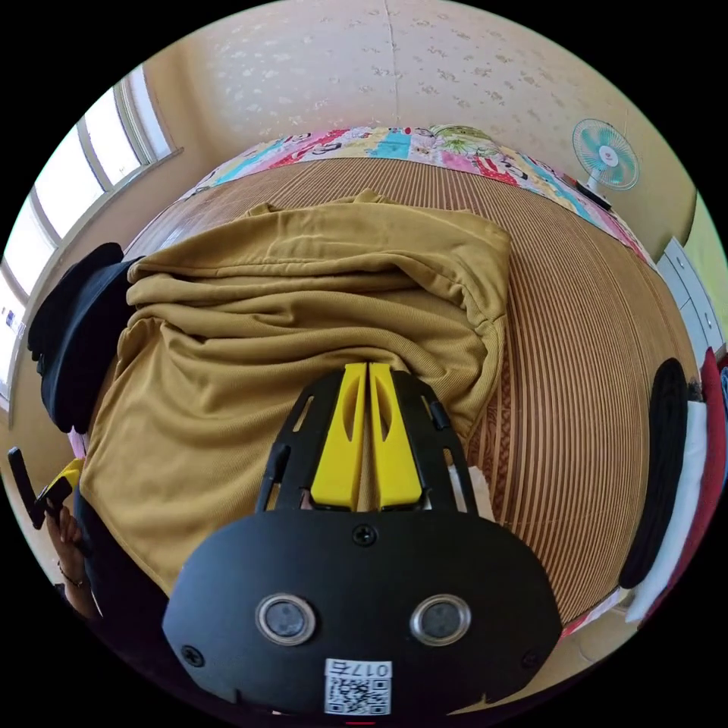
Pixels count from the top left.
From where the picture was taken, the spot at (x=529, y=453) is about 147 mm away.
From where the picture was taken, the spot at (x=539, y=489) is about 133 mm away.
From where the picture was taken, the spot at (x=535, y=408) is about 162 mm away.
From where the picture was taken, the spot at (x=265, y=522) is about 45 mm away.
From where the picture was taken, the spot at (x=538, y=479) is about 137 mm away.
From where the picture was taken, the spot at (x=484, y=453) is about 152 mm away.
